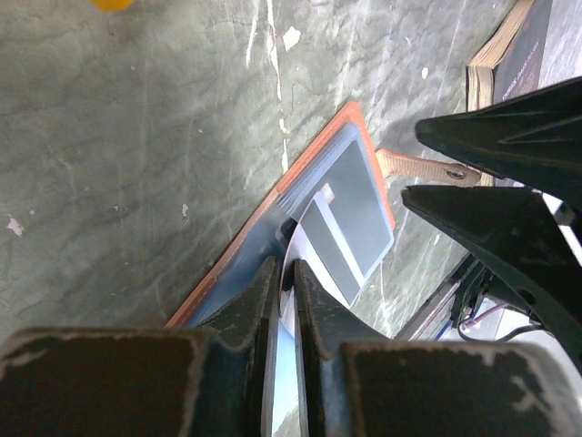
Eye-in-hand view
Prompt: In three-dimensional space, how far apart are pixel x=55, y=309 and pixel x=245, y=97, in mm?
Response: Approximately 88 millimetres.

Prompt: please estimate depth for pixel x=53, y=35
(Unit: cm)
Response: Its depth is about 8.0 centimetres.

